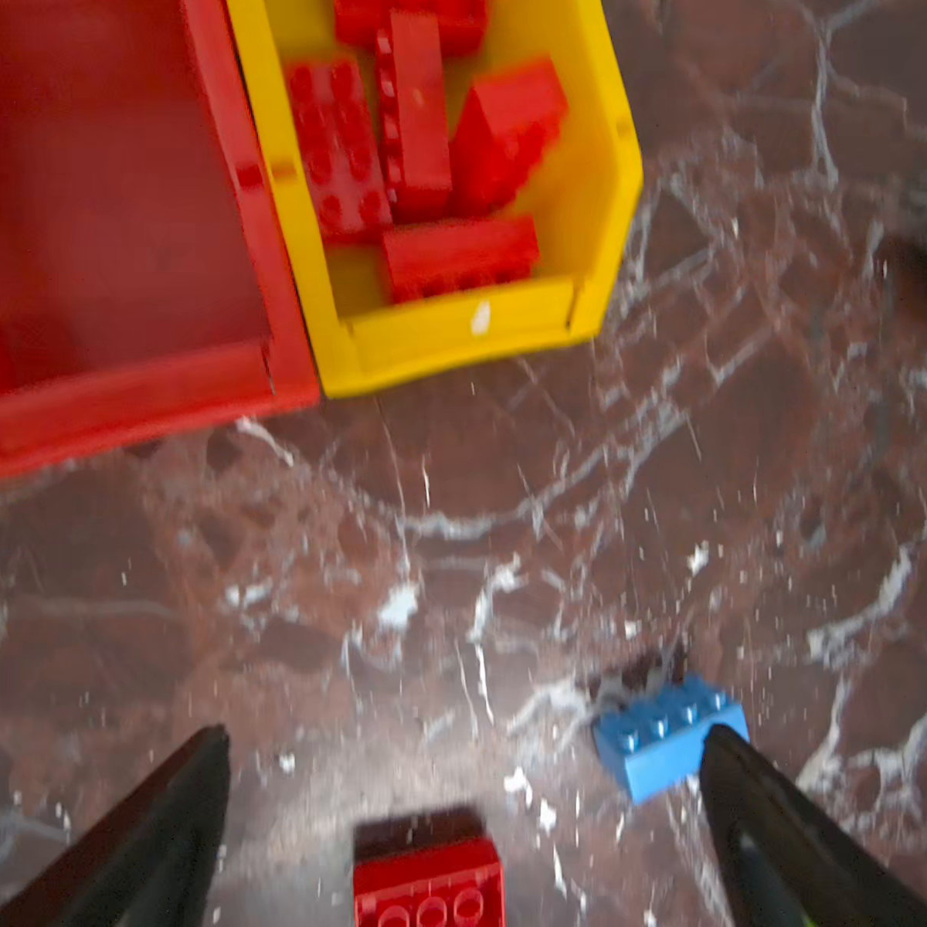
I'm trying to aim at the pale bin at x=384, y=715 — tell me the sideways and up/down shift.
No pale bin in view, so I can't say.
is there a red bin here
Yes.
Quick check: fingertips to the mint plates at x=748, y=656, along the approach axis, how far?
The camera can't see the mint plates from here.
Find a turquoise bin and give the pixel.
I can't see the turquoise bin here.
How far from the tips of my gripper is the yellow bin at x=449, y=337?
14.5 cm.
